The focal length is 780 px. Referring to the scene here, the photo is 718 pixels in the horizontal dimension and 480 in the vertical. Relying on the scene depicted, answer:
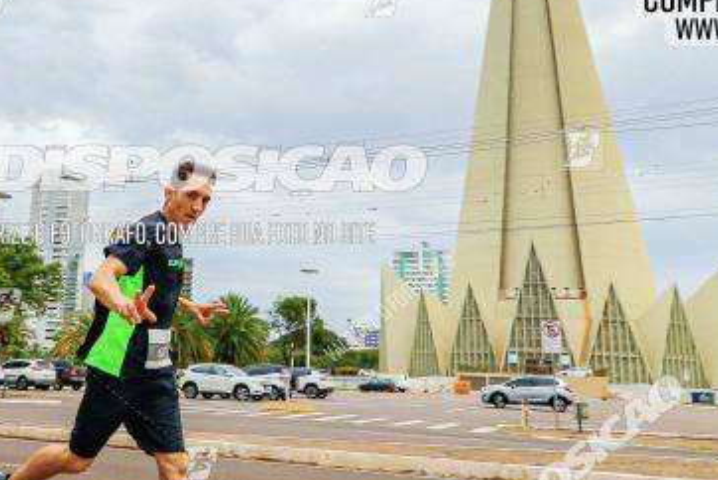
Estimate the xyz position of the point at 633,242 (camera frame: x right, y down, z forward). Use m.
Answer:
(26.26, 0.05, 87.08)

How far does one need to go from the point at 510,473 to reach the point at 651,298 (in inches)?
3127

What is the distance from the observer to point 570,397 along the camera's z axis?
139ft

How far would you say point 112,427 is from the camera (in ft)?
12.7

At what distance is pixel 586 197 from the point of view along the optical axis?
284 feet

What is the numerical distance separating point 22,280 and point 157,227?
3527 centimetres

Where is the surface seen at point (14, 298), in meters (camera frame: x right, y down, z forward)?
(-17.24, 2.97, 36.44)

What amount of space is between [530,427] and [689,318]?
6511 centimetres

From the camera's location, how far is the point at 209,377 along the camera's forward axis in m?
37.3

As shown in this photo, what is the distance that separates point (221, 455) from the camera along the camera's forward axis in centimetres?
1168

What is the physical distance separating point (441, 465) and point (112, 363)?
7.84 meters

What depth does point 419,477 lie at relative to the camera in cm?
1065

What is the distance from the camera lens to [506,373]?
8437 cm

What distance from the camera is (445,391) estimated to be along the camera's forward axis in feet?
227

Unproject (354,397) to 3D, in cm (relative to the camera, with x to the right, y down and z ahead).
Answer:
(-84, 960, 4950)

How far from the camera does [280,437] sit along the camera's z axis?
643 inches

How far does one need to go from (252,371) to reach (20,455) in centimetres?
3129

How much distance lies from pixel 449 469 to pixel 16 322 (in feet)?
123
